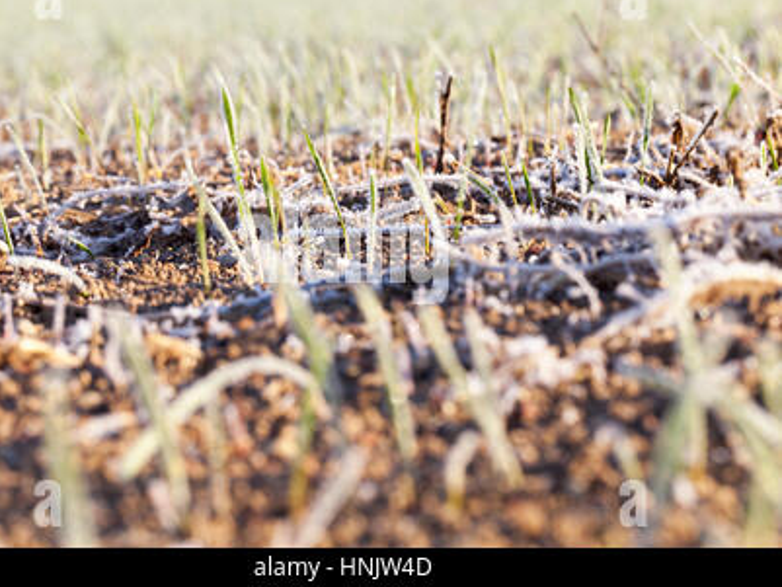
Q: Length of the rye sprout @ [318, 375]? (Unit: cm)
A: 6.0
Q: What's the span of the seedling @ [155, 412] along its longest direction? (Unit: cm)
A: 6.0
